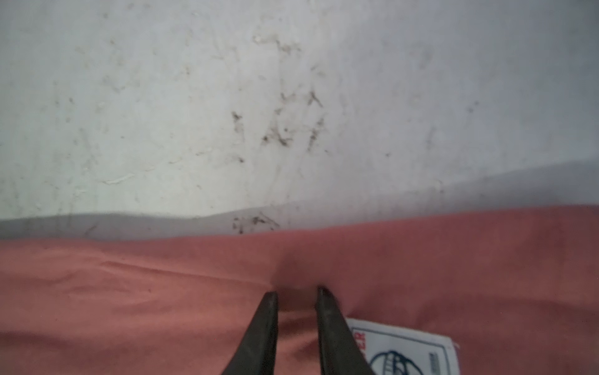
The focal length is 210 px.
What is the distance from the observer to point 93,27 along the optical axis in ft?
0.33

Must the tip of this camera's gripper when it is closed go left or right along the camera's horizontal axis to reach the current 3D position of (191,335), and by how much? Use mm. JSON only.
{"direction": "left", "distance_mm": 51}

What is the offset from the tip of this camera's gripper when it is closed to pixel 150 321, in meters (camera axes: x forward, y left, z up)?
(0.013, 0.074, -0.016)

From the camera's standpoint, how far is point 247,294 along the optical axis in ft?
0.32

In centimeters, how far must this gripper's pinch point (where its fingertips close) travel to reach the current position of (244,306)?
2.4

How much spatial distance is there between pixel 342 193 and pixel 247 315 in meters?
0.07

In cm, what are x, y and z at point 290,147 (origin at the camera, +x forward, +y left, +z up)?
(9.1, 0.3, 1.4)

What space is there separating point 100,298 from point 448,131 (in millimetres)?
182

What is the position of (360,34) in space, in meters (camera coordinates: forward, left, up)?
(0.081, -0.024, 0.053)

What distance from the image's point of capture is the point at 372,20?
0.261ft

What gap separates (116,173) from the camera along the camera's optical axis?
0.11m

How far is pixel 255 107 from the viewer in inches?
3.61

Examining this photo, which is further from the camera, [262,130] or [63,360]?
[63,360]

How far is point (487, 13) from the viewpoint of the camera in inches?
2.88

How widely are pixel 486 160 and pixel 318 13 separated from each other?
0.272 ft

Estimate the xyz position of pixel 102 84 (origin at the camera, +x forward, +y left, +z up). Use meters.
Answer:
(0.103, 0.096, 0.045)

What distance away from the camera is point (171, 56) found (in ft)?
0.31

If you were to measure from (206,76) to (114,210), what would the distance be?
8.3 centimetres

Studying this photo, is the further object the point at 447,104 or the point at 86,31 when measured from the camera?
the point at 86,31

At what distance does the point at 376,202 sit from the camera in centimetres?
8.8

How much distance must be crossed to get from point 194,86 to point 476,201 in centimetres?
12.6

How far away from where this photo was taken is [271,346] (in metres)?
0.08

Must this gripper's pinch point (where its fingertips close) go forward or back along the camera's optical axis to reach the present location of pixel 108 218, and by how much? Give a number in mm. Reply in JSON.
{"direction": "forward", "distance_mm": 19}

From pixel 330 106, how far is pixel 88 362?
18.1 centimetres

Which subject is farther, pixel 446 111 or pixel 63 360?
pixel 63 360
